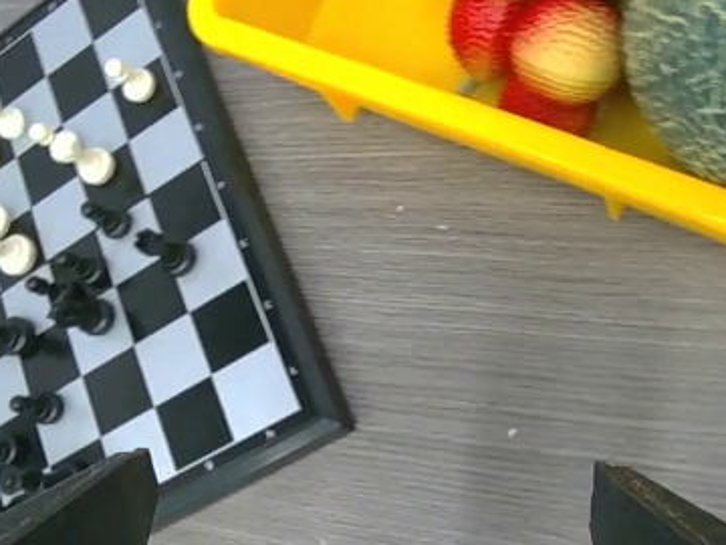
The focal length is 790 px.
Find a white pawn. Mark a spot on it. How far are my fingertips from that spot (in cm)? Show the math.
Where the fingertips would meet: pixel (367, 478), depth: about 14.9 cm
White pawn: pixel (134, 81), depth: about 37.4 cm
Forward = object depth - fingertip depth = 37.4 - 14.9 = 22.5 cm
Right of the fingertips: about -11.5 cm
Down from the fingertips: about -16.1 cm
Straight-line distance = sqrt(forward^2 + right^2 + down^2) = sqrt(22.5^2 + (-11.5)^2 + (-16.1)^2) = 30.0 cm
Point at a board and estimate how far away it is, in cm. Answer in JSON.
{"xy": [206, 374], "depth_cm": 34.1}
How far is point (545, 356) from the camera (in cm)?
30.7
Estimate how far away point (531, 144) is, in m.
0.253
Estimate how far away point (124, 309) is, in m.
0.362
